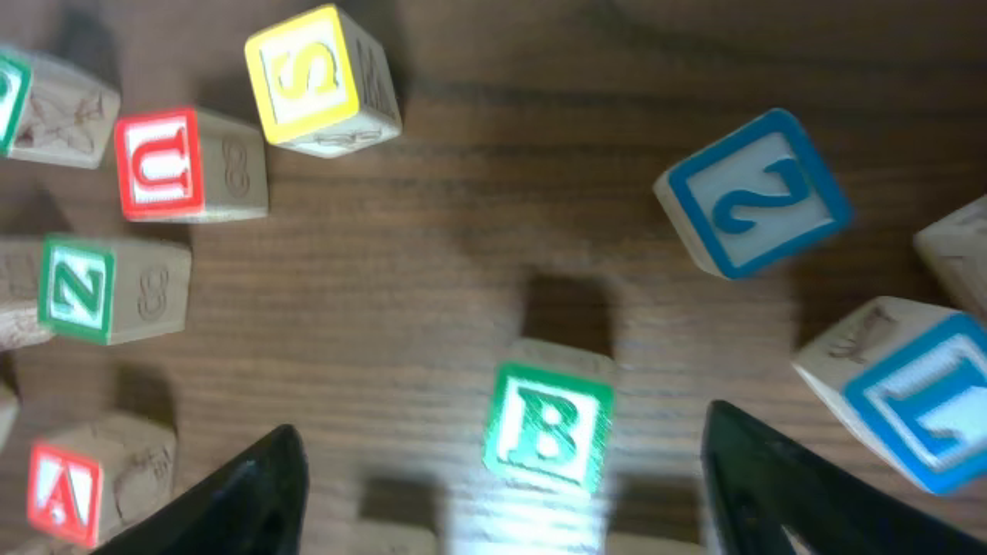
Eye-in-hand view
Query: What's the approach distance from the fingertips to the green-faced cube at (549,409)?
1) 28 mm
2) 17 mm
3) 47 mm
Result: 1
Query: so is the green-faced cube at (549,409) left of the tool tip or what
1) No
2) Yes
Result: 1
